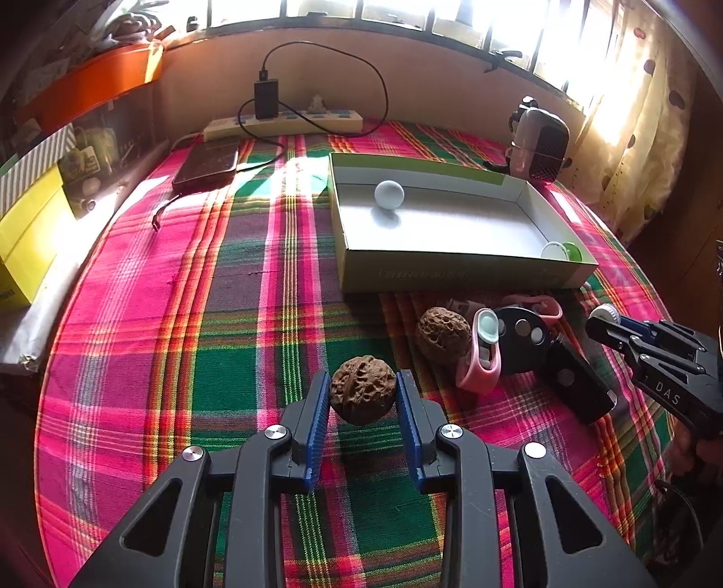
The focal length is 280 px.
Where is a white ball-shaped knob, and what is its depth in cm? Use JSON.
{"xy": [388, 194], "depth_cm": 22.7}
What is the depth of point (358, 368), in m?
0.114
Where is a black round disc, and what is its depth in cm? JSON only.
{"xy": [521, 334], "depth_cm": 15.0}
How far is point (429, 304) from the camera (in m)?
0.179
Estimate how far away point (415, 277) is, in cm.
17.2
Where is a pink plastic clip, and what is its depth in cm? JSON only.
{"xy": [481, 362], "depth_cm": 13.7}
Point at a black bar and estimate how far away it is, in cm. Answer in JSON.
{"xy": [578, 385], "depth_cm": 13.2}
